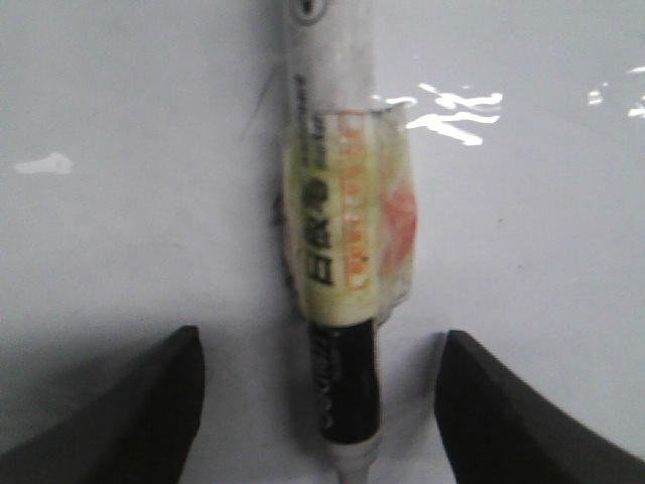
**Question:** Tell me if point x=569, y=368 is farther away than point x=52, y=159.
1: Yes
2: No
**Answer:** 1

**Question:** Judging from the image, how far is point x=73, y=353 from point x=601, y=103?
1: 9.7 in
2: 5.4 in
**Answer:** 2

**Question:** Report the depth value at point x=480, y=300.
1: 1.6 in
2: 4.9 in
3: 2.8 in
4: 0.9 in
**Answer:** 2

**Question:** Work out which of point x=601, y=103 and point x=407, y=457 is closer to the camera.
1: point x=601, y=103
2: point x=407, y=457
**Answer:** 1

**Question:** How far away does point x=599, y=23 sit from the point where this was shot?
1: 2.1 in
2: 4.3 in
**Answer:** 2

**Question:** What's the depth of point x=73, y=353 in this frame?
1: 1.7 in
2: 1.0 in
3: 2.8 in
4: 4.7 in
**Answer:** 4

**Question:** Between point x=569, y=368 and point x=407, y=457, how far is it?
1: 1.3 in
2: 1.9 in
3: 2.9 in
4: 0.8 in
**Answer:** 2

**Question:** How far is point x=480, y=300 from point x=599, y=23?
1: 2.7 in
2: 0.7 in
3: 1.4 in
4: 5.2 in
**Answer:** 1

